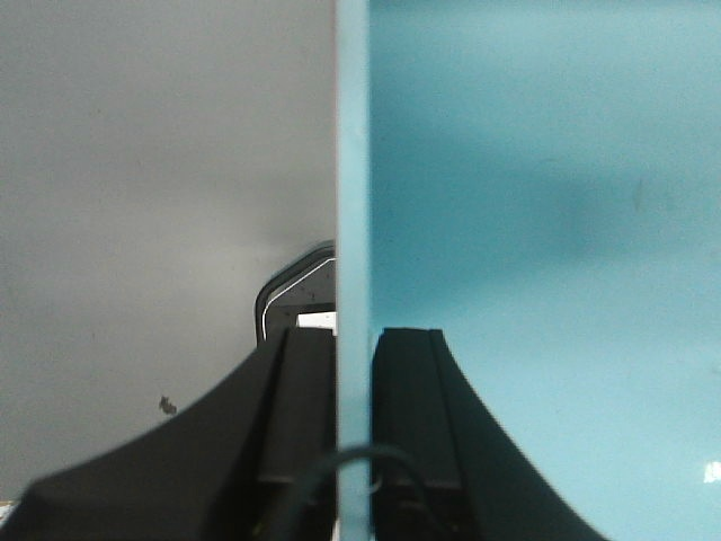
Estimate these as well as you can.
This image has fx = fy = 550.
Prompt: Can you tell how far pixel (131, 339) is from the camera?
(A) 1960 mm
(B) 524 mm
(C) 1013 mm
Response: (C)

Prompt: What's the distance to pixel (590, 461) from the camera position?
(A) 192 mm
(B) 326 mm
Response: (A)

Prompt: From the camera, how far is pixel (267, 166)?
(A) 405 mm
(B) 259 mm
(C) 633 mm
(D) 990 mm
Response: (D)

Prompt: How far is pixel (109, 85) from where the picture was taken?
(A) 968 mm
(B) 615 mm
Response: (A)

Prompt: how far is it pixel (524, 204) to pixel (131, 339)
(A) 962 mm
(B) 413 mm
(C) 631 mm
Response: (A)

Prompt: From where this photo was taken, how far away is pixel (524, 204)?
(A) 184 mm
(B) 117 mm
Response: (A)

Prompt: how far away is pixel (590, 461) from pixel (535, 34)
(A) 145 mm
(B) 311 mm
(C) 67 mm
Response: (A)

Prompt: does pixel (516, 329) exceed 500 mm in distance from the camera
(A) Yes
(B) No
Response: (B)

